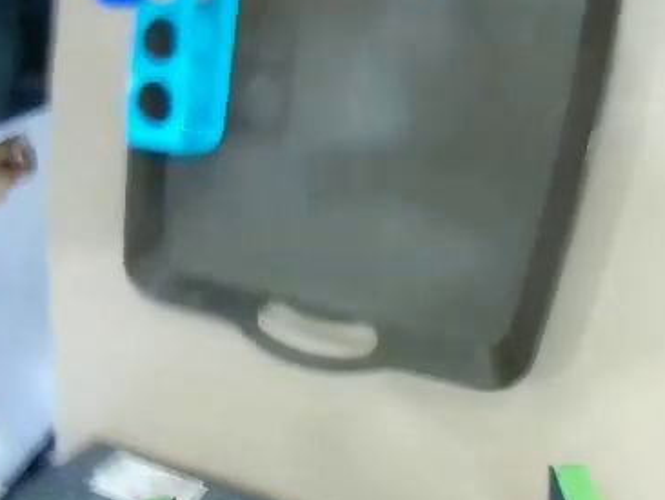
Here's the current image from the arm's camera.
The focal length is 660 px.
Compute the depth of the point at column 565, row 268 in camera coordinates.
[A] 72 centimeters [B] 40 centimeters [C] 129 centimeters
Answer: [B]
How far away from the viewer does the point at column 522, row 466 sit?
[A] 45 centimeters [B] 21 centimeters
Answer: [A]
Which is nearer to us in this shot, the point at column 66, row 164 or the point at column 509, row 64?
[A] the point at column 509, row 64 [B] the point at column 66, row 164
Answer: [A]
